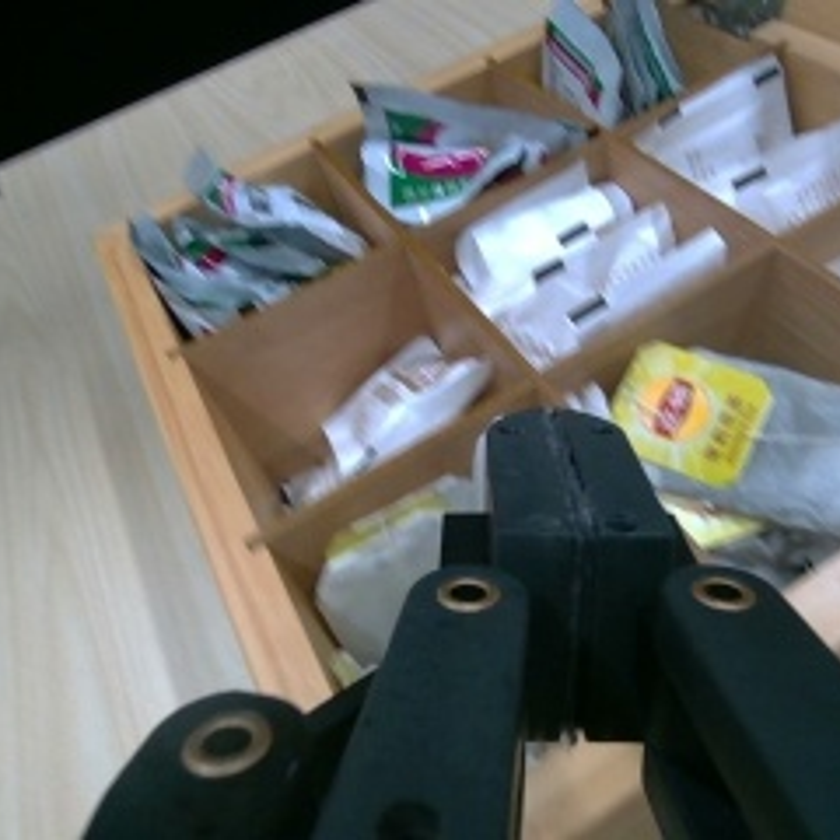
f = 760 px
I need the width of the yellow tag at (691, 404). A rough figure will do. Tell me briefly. Just about 32 millimeters.
